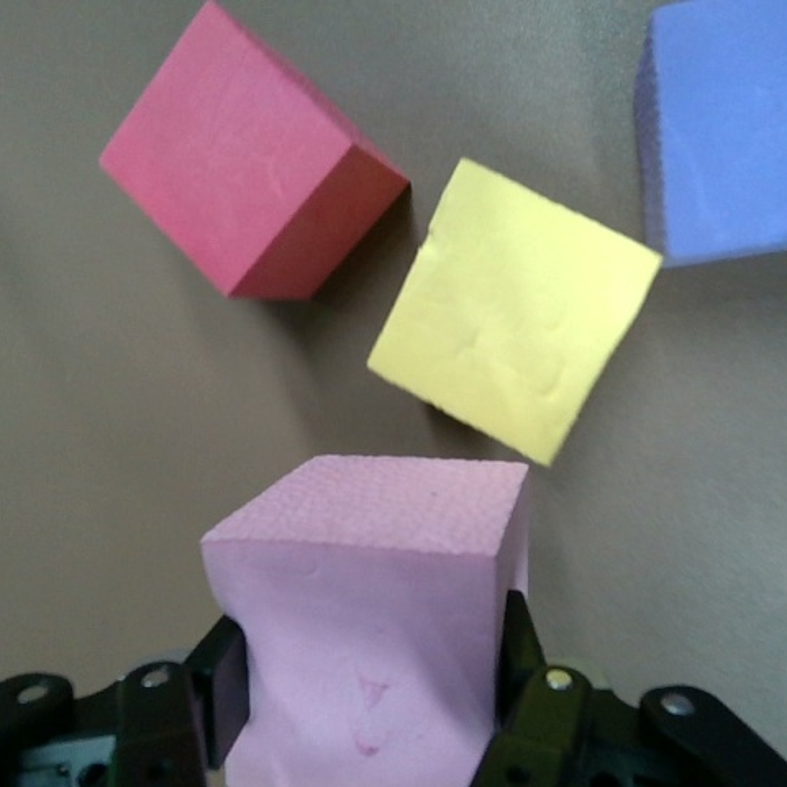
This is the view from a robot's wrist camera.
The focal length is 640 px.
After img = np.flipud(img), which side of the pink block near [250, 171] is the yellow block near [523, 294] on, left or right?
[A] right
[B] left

[A]

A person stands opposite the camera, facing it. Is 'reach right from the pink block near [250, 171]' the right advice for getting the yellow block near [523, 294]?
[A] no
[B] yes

[A]

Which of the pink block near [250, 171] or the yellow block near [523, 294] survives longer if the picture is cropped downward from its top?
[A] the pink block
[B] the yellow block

[B]

